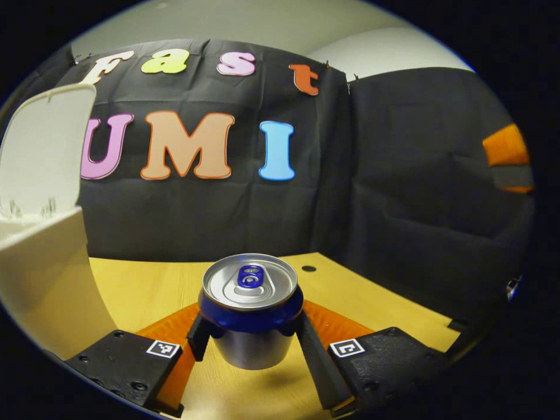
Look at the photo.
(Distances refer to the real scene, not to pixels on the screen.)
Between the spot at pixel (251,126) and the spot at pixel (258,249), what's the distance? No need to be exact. approx. 56 centimetres
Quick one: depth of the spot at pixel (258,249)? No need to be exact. approx. 75 centimetres
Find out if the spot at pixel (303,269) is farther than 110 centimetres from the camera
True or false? false
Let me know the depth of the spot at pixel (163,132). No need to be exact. approx. 53 centimetres
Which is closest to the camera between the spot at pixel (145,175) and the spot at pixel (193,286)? the spot at pixel (193,286)
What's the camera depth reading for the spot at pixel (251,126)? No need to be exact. approx. 67 centimetres
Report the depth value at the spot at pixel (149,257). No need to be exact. approx. 55 centimetres
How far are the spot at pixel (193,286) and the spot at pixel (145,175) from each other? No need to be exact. approx. 46 centimetres
